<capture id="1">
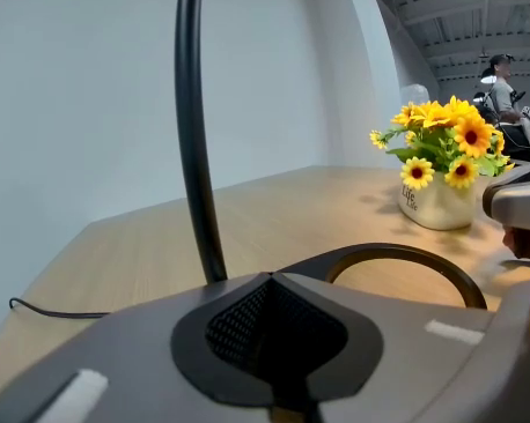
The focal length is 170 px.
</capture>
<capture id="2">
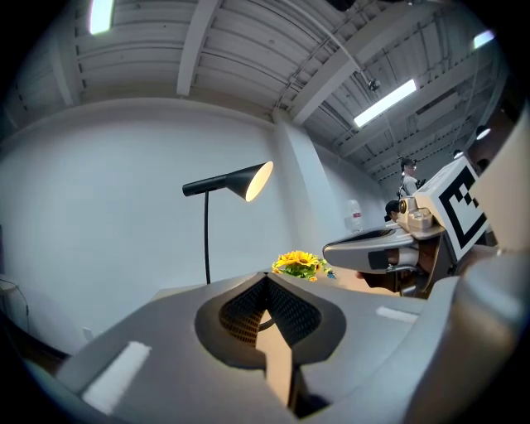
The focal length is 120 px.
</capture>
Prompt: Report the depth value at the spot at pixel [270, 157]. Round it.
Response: 166 cm

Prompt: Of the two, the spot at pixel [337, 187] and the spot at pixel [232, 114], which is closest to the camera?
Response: the spot at pixel [232, 114]

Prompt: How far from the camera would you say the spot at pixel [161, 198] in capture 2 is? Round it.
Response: 81 cm

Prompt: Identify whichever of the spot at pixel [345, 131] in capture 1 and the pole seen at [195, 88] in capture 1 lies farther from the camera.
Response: the spot at pixel [345, 131] in capture 1

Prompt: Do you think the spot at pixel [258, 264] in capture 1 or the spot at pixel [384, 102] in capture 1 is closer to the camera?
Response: the spot at pixel [258, 264] in capture 1

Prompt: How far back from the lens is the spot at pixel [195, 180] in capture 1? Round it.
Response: 7 cm

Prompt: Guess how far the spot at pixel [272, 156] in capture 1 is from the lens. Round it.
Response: 79 cm

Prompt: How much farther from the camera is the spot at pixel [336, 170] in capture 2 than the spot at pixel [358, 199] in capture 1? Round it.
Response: 254 cm

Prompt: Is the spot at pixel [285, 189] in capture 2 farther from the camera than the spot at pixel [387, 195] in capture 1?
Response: yes

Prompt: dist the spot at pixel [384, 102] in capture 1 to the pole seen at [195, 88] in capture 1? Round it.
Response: 128 cm

